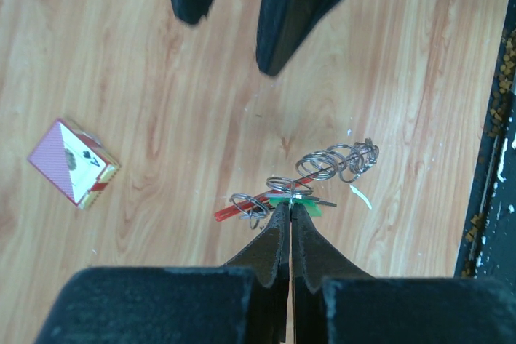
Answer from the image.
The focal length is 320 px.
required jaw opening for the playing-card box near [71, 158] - 9.5 cm
